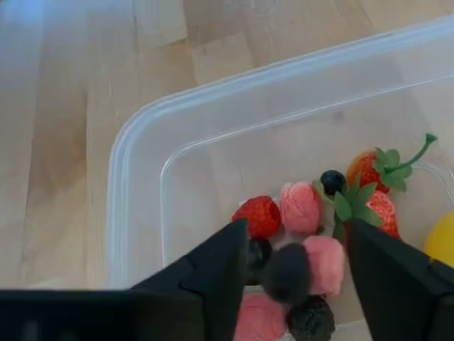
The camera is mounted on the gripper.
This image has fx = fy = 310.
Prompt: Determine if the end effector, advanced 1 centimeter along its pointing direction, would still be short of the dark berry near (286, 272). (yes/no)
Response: yes

